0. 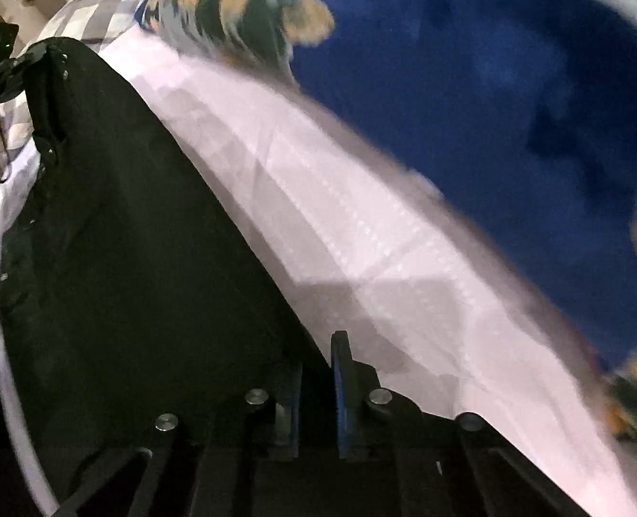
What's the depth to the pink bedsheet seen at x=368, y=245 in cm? 14.9
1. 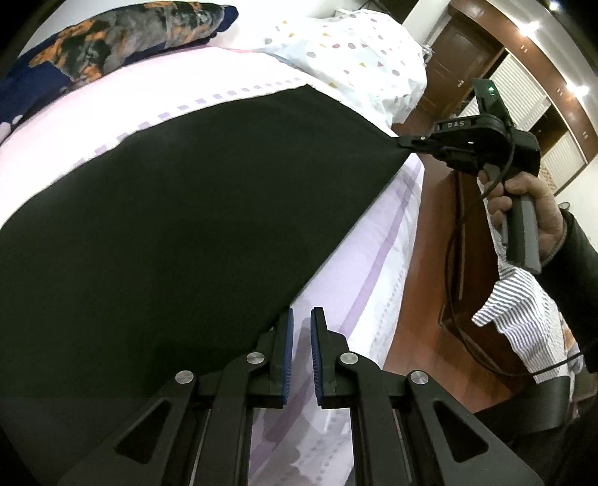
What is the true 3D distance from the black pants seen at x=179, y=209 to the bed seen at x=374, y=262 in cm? 13.9
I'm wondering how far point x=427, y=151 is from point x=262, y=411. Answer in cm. 30.6
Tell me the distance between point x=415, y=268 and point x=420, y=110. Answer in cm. 298.8
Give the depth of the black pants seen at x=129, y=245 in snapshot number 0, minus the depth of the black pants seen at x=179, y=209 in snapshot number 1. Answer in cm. 2.1
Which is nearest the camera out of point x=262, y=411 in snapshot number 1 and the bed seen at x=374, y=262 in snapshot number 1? point x=262, y=411 in snapshot number 1
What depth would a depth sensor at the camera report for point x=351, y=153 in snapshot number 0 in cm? 16.4
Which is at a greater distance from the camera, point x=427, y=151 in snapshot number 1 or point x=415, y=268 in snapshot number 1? point x=415, y=268 in snapshot number 1
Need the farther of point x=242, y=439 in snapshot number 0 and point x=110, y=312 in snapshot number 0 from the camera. point x=110, y=312 in snapshot number 0
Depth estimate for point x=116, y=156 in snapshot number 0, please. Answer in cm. 17.0
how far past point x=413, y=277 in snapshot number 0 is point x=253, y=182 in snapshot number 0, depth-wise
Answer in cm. 3.3
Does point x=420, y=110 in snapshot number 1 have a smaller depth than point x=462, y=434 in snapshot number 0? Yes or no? No.
